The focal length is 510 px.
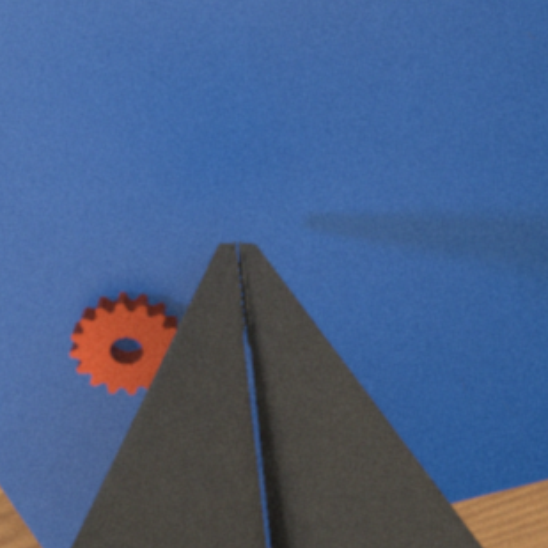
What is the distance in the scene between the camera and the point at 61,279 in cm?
18.0

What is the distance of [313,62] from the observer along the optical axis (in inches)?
6.10

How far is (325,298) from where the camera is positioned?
20.1 centimetres

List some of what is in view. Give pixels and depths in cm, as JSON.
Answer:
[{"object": "gear", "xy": [116, 325], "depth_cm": 18.4}]

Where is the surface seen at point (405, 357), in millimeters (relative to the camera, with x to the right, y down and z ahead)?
(51, 32, 221)

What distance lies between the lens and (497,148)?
7.08 inches

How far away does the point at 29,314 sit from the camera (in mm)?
185

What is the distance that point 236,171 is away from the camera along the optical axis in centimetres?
16.9

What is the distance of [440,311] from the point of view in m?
0.212

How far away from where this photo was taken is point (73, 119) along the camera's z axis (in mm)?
152
